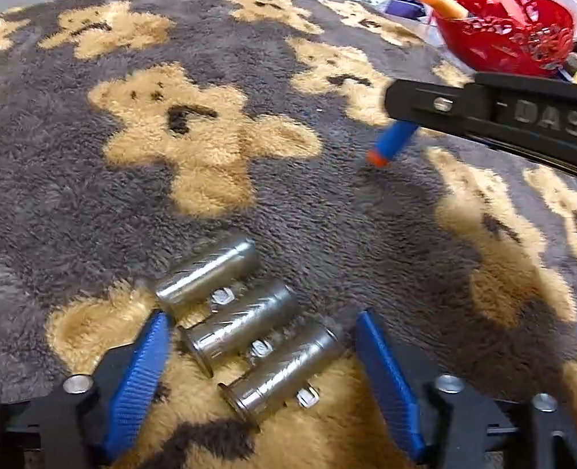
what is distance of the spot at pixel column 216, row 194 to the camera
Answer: 15.3cm
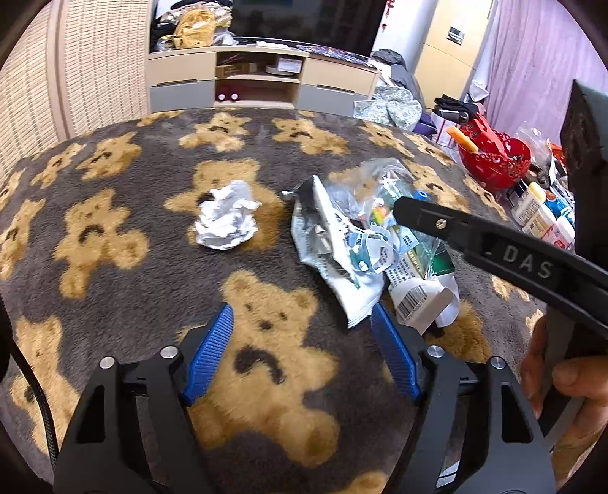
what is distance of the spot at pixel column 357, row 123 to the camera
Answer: 41.6cm
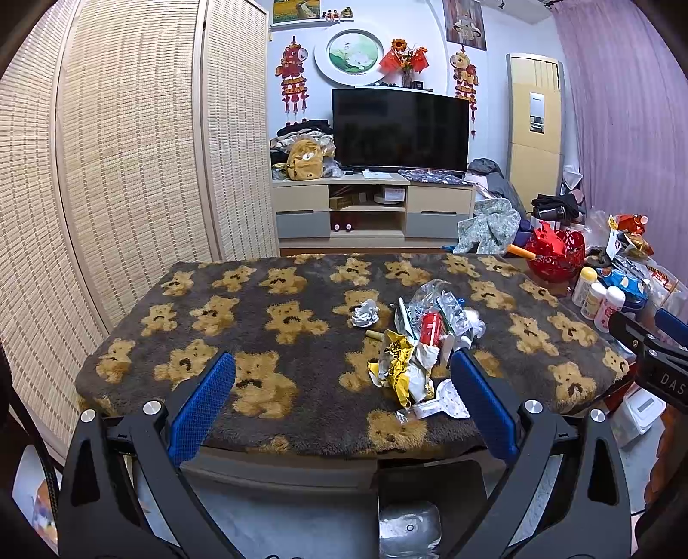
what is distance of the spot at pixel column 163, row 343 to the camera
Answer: 42.1cm
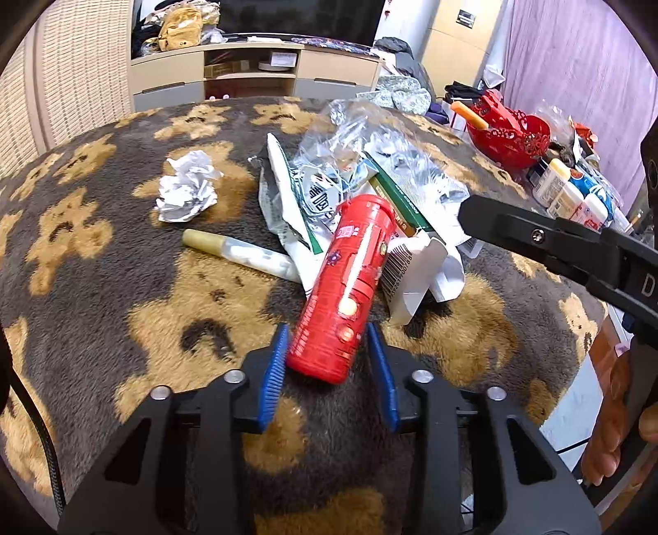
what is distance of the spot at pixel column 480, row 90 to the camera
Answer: 124.9cm
